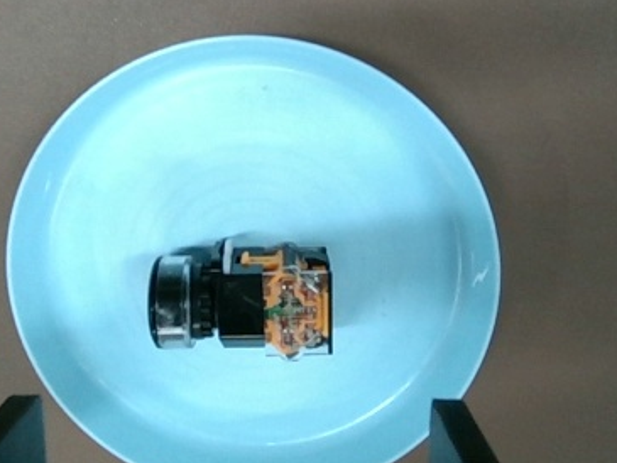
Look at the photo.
* **depth at the blue plate near (87, 179):** 26 centimetres.
* **Wrist-cam up/down from the tool axis toward the blue plate near (87, 179):** Up.
* **axial distance tip to the orange switch near (247, 301):** 7 centimetres.
* **left or right from the jaws to the blue plate near (87, 179):** Left.
